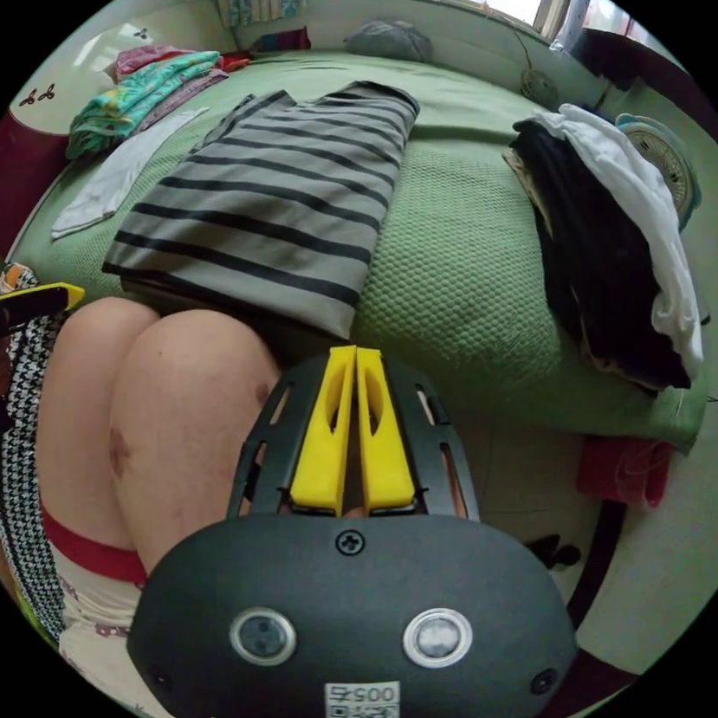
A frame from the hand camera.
Q1. Is the surface at 466,262 nearer to the point the photo was taken from than the surface at 270,309? Answer yes or no.
A1. no

Q2. What distance separates the surface at 501,186 from the camera?
A2. 20.8cm

Q3. Estimate the distance between the camera and the surface at 408,171.
A3. 21.3cm

Q4. Distance of the surface at 564,292 from the lens?
A4. 15.6cm

Q5. Find the depth of the surface at 221,171.
A5. 14.4cm

